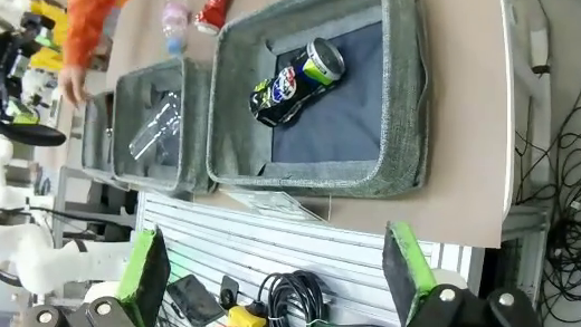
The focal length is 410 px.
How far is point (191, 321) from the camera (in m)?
0.721
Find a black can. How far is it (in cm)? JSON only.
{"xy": [316, 68], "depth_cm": 46.3}
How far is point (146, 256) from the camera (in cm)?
12.1
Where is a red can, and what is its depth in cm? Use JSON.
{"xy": [210, 20], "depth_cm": 72.2}
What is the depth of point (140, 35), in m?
1.085
